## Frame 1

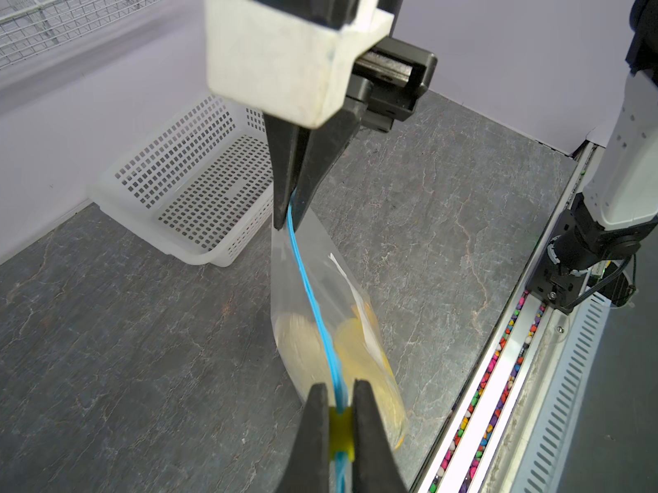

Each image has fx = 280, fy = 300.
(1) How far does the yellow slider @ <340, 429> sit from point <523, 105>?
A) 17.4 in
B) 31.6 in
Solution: B
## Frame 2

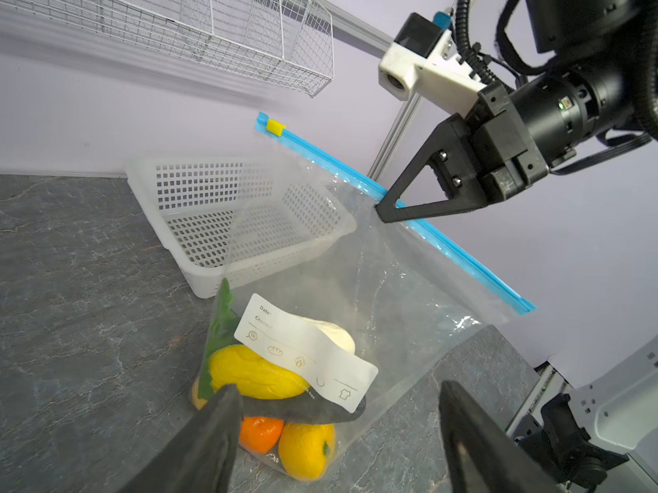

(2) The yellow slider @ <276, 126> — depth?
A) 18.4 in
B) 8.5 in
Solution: B
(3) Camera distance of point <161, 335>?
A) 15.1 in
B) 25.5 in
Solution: A
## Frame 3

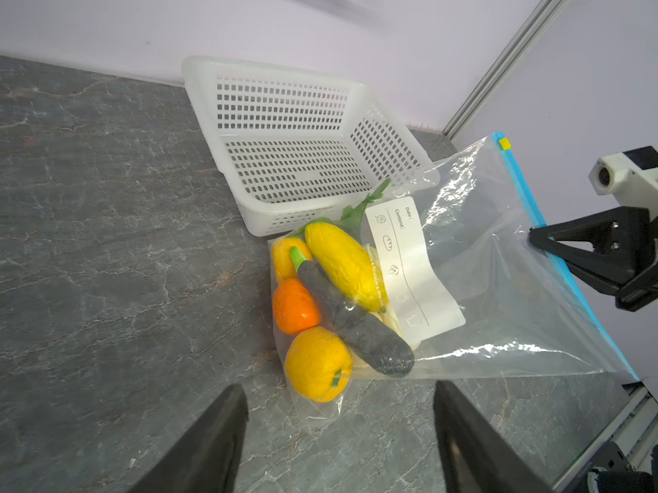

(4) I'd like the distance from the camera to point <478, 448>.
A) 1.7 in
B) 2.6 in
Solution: B
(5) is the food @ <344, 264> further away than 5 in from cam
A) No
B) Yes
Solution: B
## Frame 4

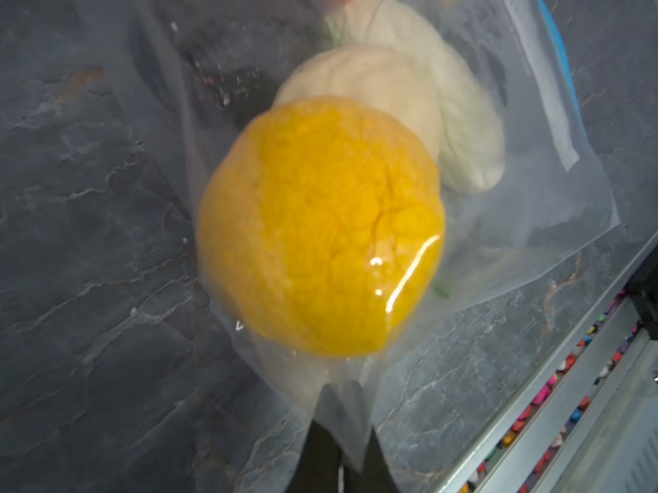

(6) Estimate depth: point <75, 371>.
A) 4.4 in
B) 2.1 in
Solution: A
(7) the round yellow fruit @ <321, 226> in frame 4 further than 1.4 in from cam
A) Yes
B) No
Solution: A
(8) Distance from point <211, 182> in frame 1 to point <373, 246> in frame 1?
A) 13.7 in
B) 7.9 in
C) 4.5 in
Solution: A
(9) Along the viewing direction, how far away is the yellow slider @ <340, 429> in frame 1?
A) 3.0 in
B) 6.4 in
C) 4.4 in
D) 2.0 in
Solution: A
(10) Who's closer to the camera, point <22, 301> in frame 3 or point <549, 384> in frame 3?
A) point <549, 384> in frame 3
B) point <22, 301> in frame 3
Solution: B
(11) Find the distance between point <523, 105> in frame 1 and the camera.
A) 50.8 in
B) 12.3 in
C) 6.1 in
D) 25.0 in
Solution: D
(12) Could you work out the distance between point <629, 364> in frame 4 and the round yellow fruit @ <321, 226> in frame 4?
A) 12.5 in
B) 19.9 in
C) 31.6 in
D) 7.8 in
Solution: A
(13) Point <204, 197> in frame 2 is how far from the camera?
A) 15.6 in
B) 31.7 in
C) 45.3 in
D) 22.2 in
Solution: D
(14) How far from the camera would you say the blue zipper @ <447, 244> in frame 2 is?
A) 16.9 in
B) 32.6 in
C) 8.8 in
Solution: C
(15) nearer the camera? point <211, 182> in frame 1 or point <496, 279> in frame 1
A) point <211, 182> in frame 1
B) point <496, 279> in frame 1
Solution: B
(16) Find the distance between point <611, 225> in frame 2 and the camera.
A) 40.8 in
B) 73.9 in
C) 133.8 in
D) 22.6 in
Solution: D
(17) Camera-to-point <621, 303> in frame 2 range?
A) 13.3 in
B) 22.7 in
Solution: B
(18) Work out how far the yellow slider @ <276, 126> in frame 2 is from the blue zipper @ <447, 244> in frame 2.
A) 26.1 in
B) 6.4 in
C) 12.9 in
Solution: B
